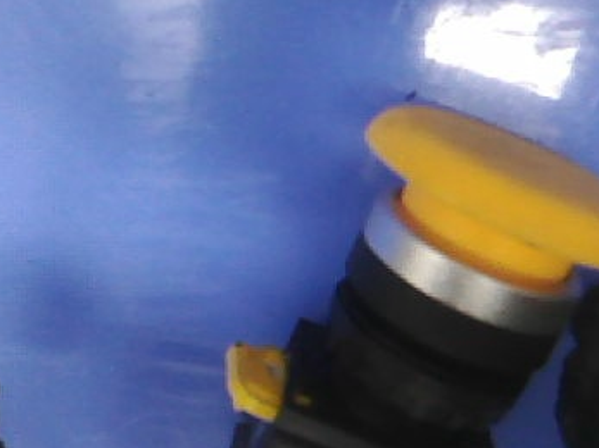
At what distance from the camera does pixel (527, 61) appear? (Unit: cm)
12.5 centimetres
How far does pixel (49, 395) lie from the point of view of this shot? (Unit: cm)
14.4 centimetres
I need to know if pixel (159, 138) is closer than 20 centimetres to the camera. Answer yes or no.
yes
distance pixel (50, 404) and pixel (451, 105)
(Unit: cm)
8.3 centimetres
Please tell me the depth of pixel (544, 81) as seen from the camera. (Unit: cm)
12.5 centimetres
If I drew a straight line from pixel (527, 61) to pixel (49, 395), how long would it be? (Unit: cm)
9.4 centimetres
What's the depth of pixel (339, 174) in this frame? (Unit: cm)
13.1 centimetres
